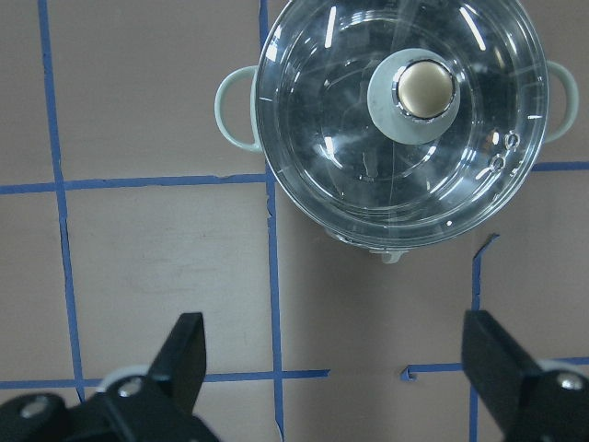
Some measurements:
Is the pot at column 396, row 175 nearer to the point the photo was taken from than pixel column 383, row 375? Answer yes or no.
yes
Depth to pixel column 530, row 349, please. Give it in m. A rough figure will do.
0.50
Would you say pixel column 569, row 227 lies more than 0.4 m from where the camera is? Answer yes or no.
yes
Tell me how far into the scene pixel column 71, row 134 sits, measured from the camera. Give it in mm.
481
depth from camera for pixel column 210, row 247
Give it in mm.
491
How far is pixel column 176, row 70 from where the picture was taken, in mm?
478
